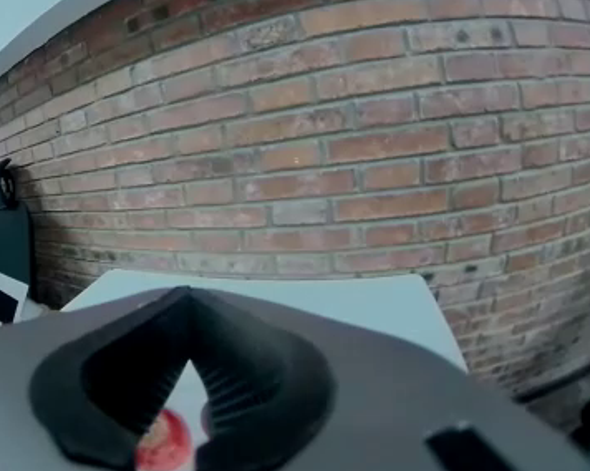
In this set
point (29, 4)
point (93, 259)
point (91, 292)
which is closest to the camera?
point (29, 4)

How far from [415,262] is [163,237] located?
56.3cm

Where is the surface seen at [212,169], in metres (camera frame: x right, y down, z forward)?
(-0.160, -0.129, 0.473)

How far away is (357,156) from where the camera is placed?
17.98 inches

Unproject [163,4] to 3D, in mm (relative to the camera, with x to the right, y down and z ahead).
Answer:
(-225, -445, 304)

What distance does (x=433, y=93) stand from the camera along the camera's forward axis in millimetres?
403

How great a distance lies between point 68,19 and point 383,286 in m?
0.871

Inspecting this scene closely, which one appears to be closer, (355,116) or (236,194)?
(355,116)

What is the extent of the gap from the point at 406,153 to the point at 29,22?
797 millimetres

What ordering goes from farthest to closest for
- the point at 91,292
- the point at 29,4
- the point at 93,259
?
the point at 93,259 → the point at 91,292 → the point at 29,4

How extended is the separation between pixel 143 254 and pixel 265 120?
46.2 centimetres

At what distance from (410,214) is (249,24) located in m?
0.466

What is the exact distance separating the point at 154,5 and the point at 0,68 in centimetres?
52.1

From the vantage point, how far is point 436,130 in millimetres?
432

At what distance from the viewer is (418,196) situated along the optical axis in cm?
48.8

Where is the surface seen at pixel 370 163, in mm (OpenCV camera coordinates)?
(141, -125, 462)

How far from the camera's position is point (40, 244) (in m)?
0.613

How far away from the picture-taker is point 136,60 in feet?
1.175

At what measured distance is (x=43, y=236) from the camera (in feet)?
1.943

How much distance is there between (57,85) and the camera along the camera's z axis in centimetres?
36.5

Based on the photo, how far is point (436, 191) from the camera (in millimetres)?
484

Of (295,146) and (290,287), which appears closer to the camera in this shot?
(295,146)

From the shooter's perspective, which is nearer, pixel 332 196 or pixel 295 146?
pixel 295 146
